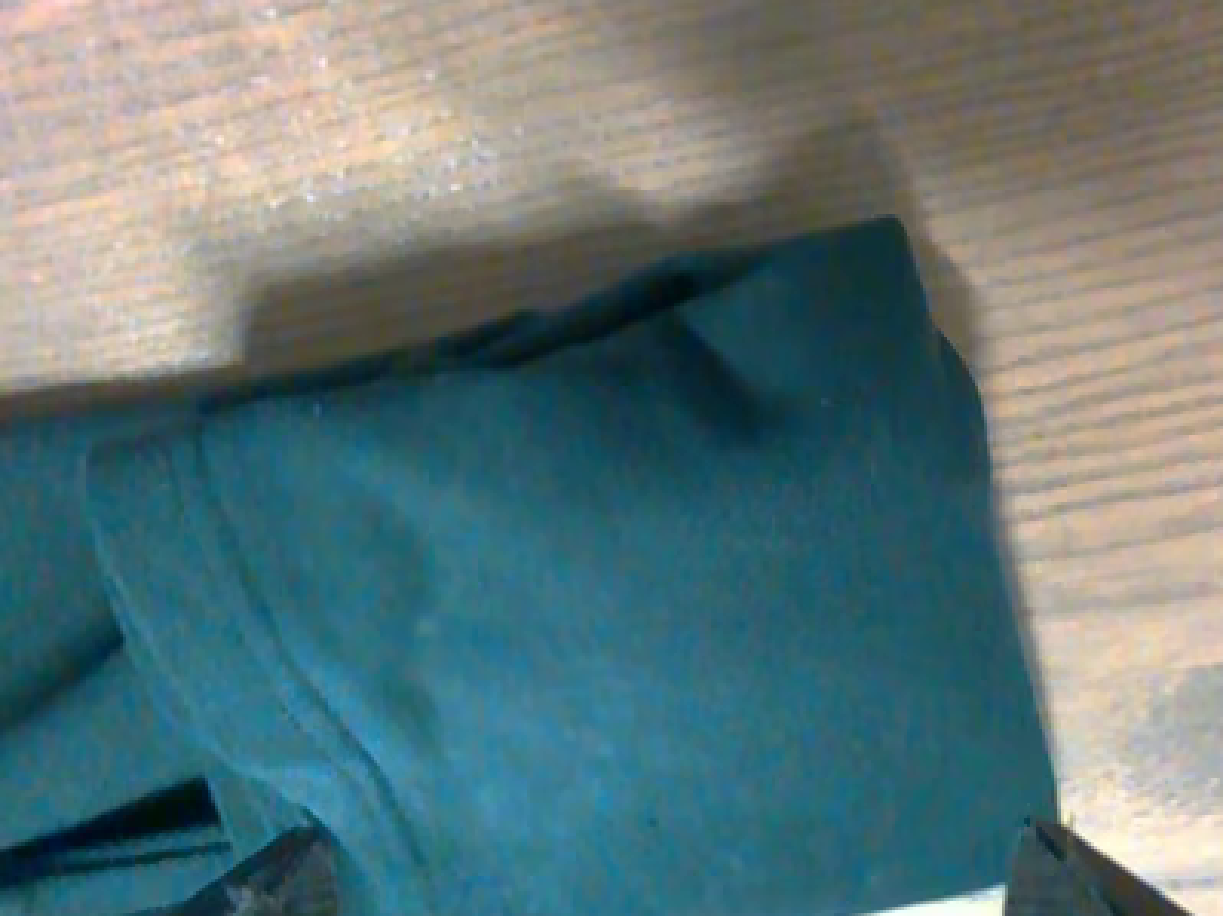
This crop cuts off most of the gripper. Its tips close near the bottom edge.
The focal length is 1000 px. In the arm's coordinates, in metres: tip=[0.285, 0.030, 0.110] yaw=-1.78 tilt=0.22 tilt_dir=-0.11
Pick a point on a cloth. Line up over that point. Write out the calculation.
Cloth: pixel (534, 608)
Going straight down, the gripper lands at: (678, 632)
Error right in the picture ≈ -0.026 m
Error up in the picture ≈ 0.005 m
Picture right, in the arm's axes = (cos(yaw), sin(yaw)) = (cos(-1.78), sin(-1.78)) = (-0.208, -0.978)
Picture up, in the arm's axes = (-sin(yaw), cos(yaw)) = (0.978, -0.208)
Move = error right × picture right + error up × picture up = -0.026 × (-0.208, -0.978) + 0.005 × (0.978, -0.208) = (0.010, 0.024) m
New position = tip + move = (0.285, 0.030) + (0.010, 0.024) = (0.295, 0.054) m
Distance to move = √(0.010² + 0.024²) = 0.026 m
Lined up before moving (within 0.02 m)? 0.026 ≥ 0.02, so no
